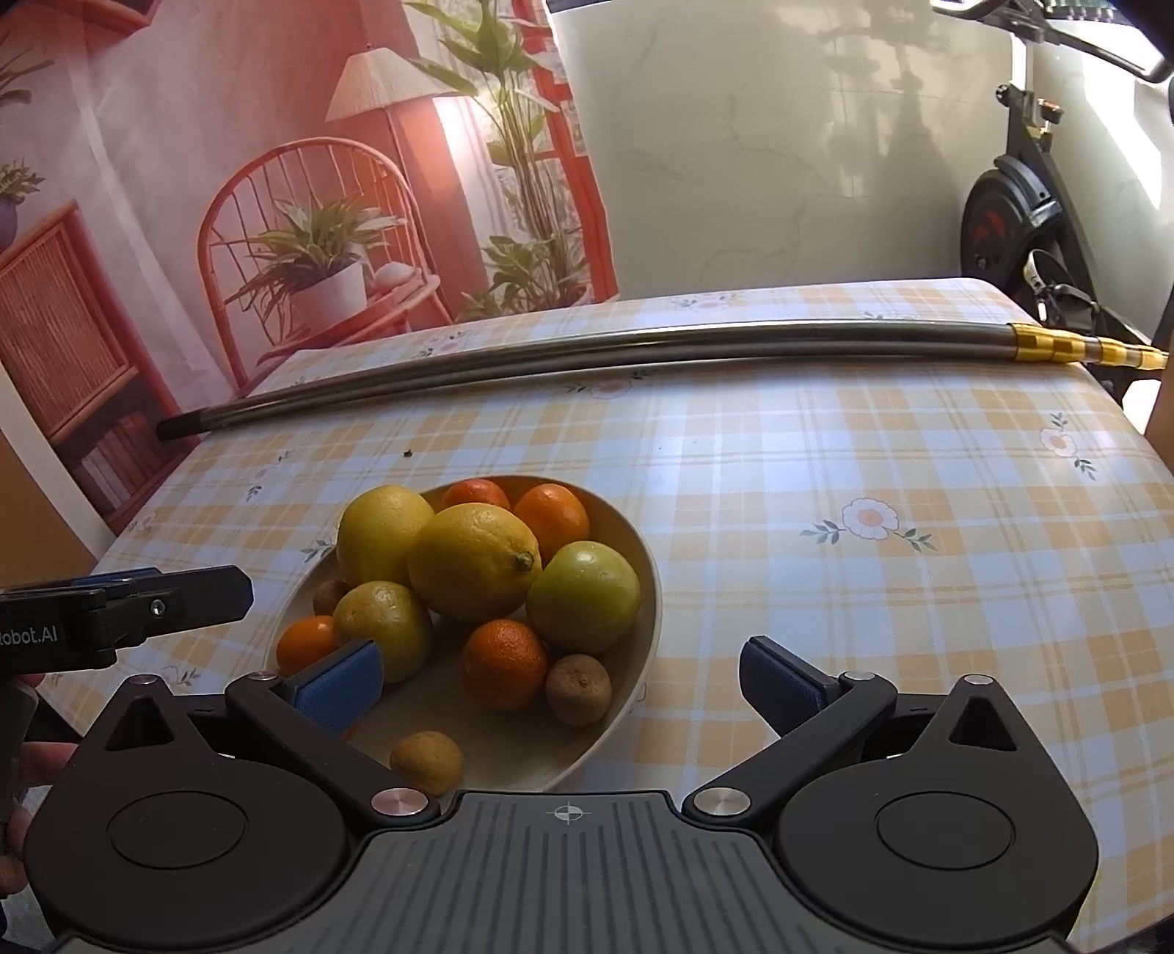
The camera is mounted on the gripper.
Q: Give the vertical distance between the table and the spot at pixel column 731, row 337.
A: 2.2 cm
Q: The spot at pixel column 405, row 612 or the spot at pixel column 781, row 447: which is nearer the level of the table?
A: the spot at pixel column 781, row 447
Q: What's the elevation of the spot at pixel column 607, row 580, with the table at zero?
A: 4.1 cm
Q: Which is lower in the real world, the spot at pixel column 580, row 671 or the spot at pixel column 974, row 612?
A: the spot at pixel column 974, row 612
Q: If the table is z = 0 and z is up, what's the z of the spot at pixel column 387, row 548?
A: 4.4 cm
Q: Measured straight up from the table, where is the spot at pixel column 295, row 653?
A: 3.3 cm
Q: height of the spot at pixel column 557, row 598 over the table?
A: 3.9 cm
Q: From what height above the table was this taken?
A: 20.1 cm
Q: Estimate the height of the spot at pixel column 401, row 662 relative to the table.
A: 2.6 cm
